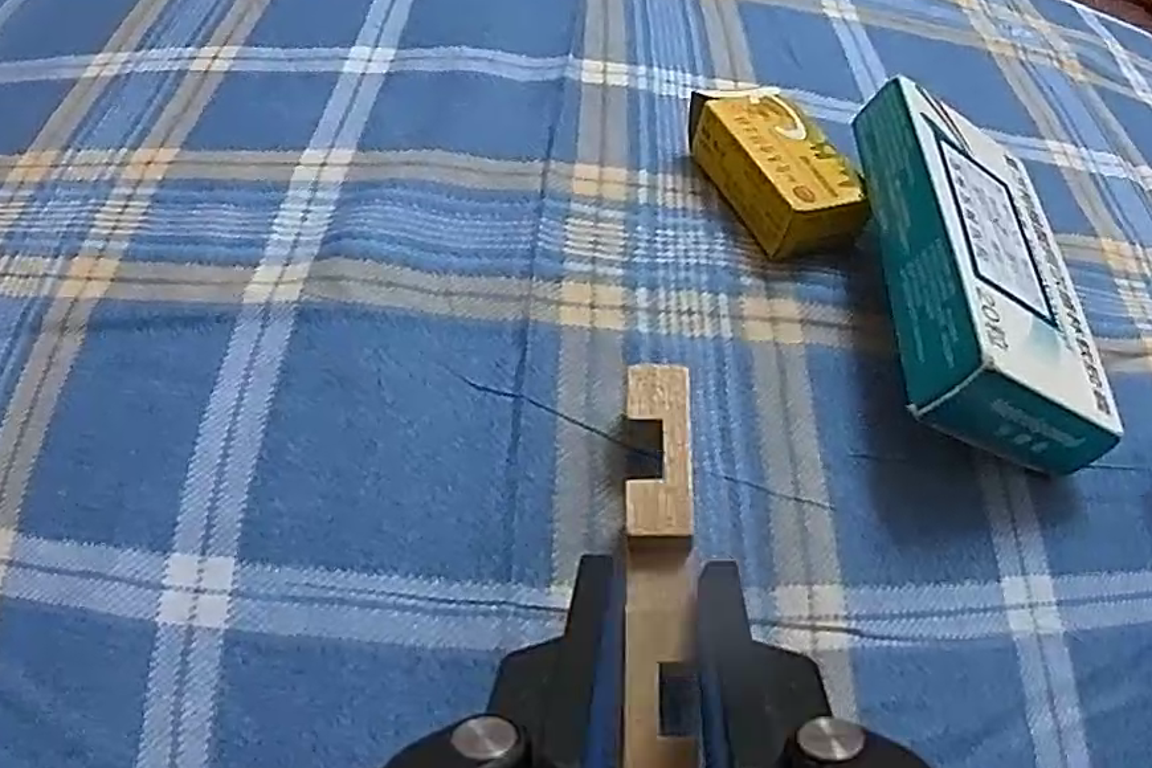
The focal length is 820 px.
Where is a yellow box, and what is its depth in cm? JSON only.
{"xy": [779, 170], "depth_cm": 17.9}
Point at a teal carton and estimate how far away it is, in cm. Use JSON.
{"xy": [983, 280], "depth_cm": 14.5}
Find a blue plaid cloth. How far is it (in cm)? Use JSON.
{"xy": [148, 294], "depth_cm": 14.6}
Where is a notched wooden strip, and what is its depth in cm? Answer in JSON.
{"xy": [661, 493], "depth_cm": 12.8}
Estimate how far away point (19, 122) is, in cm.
16.7
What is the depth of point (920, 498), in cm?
15.4
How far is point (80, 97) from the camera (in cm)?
17.7
